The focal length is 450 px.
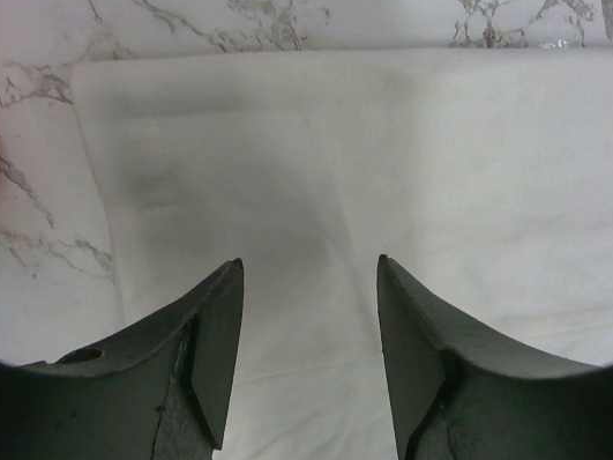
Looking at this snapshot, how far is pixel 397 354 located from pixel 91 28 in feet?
0.429

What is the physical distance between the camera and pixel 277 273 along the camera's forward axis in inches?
6.74

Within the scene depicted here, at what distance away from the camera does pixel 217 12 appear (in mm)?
141

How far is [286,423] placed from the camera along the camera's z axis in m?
0.192

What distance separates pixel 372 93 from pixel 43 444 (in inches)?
5.48

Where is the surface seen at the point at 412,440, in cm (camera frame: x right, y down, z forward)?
(2.3, 4.5, 9.8)

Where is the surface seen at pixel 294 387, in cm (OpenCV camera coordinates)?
(-0.5, 6.4, 18.7)

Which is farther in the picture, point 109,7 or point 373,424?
point 373,424

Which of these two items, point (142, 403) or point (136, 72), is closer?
point (142, 403)

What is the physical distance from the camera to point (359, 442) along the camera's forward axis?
0.659 feet

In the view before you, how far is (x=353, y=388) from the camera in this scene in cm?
19.2

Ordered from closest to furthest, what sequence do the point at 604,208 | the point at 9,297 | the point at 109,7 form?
the point at 109,7
the point at 9,297
the point at 604,208

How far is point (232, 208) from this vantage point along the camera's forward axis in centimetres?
16.1

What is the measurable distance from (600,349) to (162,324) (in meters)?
0.205

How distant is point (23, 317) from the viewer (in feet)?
0.527

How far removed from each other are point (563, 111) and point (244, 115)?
12.2cm

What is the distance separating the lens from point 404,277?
12.4 centimetres

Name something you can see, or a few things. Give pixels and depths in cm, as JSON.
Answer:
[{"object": "white t-shirt", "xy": [400, 164], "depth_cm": 16.6}]
